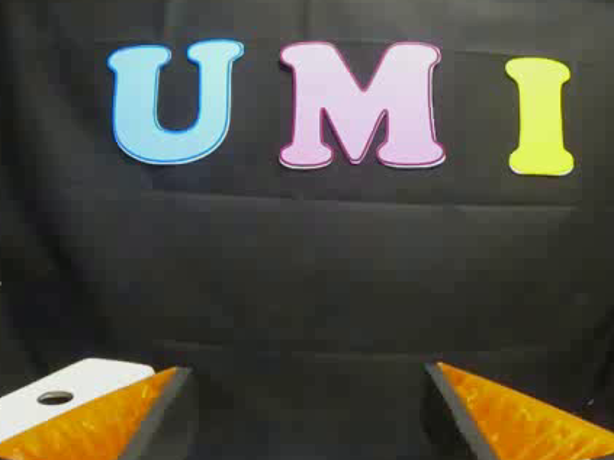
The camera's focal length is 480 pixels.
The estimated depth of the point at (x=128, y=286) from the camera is 96.6 cm.
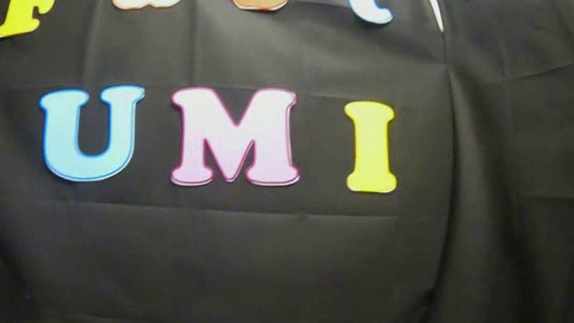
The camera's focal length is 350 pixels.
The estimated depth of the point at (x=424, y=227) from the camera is 97.1 cm.
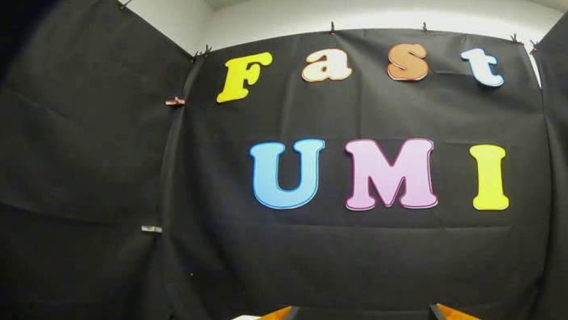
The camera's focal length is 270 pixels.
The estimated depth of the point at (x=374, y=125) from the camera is 102.9 cm.
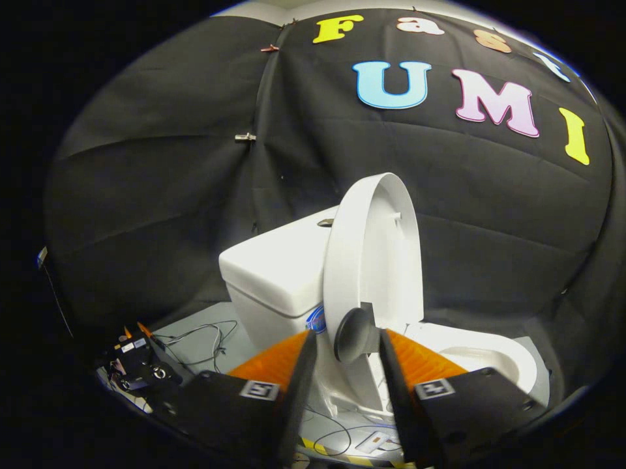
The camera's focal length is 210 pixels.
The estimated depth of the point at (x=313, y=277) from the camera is 15.6 cm.
